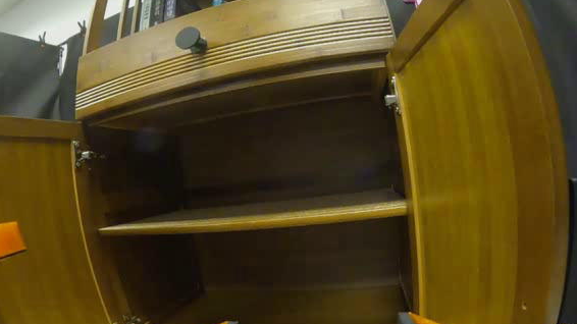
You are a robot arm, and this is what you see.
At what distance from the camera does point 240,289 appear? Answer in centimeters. 86.4 cm
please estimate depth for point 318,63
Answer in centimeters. 44.8 cm
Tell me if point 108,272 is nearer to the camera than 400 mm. No
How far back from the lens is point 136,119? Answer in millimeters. 600 mm
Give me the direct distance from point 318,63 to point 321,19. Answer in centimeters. 7.9 cm
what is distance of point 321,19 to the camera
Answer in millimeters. 437 mm
